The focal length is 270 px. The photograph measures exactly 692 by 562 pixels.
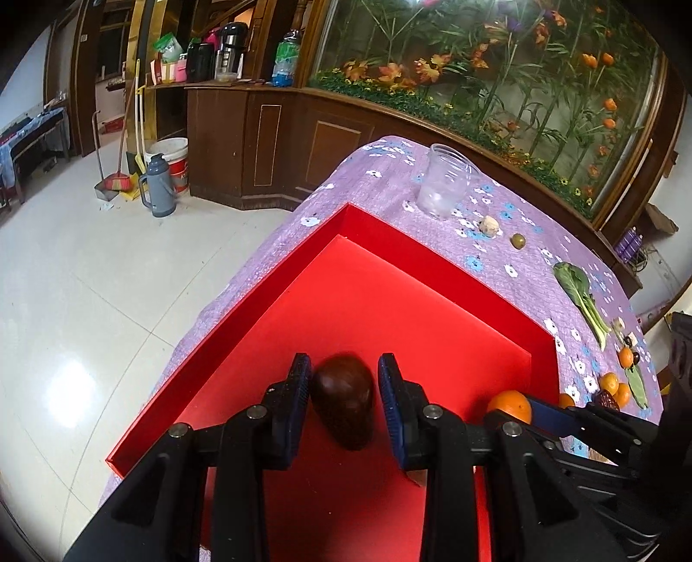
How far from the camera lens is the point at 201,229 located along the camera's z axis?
1.269 m

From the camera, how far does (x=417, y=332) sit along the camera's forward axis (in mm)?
191

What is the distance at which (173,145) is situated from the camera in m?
1.234

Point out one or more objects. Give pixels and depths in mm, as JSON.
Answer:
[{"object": "dark brown date", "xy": [344, 400], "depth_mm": 99}]

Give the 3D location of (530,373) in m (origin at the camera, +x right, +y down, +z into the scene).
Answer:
(0.176, 0.078, 0.200)

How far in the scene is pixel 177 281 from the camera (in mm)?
1035

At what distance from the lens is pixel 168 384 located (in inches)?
3.51

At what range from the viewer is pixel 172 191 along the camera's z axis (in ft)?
4.127

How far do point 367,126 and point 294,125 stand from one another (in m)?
0.377

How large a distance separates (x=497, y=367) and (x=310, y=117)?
1331mm

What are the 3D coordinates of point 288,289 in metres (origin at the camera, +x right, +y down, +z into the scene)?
(-0.039, -0.001, 0.179)

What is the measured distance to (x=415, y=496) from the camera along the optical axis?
115 millimetres

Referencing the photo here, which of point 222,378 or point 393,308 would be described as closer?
point 222,378

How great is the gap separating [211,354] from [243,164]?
4.559 feet

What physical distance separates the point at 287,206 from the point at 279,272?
1479 mm

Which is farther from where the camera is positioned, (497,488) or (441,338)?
(441,338)

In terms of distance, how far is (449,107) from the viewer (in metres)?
0.978

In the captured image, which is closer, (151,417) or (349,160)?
(151,417)
